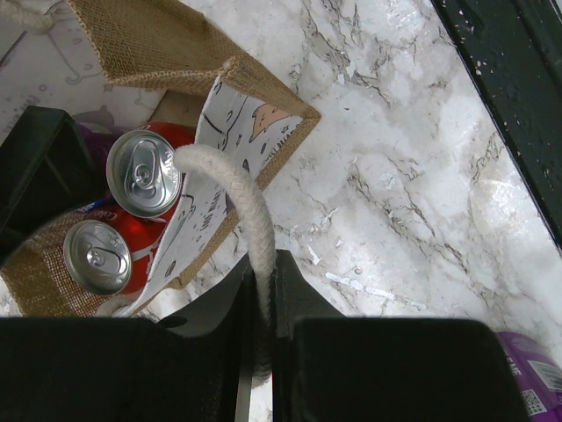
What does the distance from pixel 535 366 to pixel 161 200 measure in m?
0.269

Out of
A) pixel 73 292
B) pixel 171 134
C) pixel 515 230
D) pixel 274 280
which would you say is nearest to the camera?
pixel 274 280

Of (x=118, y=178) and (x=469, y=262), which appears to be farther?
(x=469, y=262)

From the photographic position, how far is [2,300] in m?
0.420

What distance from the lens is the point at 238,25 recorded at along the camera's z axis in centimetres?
29.6

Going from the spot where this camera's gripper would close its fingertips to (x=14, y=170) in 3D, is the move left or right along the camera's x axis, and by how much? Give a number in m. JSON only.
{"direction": "left", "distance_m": 0.112}

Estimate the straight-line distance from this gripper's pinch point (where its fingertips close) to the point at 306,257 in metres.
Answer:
0.169

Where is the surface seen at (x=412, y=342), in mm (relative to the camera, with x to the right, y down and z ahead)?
(12, 12, 32)

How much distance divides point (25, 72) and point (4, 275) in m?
0.130

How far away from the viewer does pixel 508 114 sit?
10.14 inches

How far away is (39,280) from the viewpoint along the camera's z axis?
0.222m

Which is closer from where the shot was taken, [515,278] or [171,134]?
[171,134]

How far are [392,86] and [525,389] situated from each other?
0.751ft

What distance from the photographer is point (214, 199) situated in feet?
0.678

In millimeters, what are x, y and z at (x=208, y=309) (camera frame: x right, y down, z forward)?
(-18, 23, 83)

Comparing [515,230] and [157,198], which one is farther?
[515,230]

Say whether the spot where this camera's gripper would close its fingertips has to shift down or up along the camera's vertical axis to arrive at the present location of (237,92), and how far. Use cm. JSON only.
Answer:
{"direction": "up", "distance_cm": 7.8}

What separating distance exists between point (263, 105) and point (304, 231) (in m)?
0.134

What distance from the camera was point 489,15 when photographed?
0.250m

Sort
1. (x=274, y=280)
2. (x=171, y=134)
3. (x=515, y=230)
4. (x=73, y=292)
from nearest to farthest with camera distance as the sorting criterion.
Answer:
(x=274, y=280), (x=171, y=134), (x=73, y=292), (x=515, y=230)

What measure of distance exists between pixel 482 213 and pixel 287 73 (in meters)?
0.197

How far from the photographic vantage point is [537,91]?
251 millimetres

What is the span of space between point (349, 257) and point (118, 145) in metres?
0.203

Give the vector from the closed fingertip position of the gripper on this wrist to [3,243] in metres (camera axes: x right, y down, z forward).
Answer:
(-0.117, -0.006, 0.002)

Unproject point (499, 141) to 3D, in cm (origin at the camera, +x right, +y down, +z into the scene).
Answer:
(16.5, -5.6, 26.2)

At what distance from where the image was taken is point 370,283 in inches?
12.00

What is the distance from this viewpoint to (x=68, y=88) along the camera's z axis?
0.252 meters
